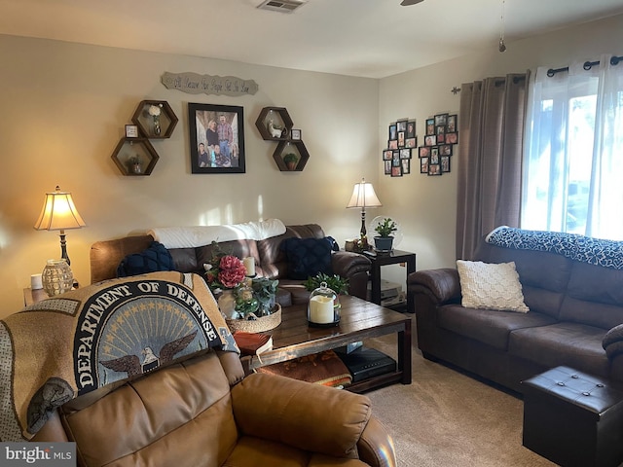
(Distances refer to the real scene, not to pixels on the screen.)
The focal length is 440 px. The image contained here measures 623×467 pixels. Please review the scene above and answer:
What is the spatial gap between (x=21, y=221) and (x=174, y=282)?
2442 millimetres

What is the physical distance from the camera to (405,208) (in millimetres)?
4961

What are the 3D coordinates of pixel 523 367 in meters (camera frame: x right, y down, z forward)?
(1.28, 0.81, 2.67)

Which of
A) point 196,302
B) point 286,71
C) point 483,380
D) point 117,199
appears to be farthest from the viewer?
point 286,71

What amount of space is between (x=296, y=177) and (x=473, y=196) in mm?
1800

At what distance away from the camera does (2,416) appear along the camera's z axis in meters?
1.27

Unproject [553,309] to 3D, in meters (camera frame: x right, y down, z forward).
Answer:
(1.63, 0.52, 3.00)

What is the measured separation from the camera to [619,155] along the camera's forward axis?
10.2 feet

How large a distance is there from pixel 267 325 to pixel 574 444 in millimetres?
1638

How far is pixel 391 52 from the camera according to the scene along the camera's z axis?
400cm

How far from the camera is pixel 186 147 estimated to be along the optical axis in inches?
162

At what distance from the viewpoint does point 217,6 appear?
2818 mm

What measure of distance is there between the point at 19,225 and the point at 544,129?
13.9ft

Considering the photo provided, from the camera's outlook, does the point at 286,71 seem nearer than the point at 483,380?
No

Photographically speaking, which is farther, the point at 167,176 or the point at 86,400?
the point at 167,176

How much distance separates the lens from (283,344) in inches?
96.1

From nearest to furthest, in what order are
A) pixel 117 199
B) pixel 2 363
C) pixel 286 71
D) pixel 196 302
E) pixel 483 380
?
pixel 2 363, pixel 196 302, pixel 483 380, pixel 117 199, pixel 286 71

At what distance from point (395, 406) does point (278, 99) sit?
3145 millimetres

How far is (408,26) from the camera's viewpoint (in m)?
3.29

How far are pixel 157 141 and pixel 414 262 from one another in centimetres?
268

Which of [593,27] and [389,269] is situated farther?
[389,269]

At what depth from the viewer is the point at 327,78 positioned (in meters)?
4.80

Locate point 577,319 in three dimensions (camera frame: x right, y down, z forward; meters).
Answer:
(1.72, 0.56, 2.86)
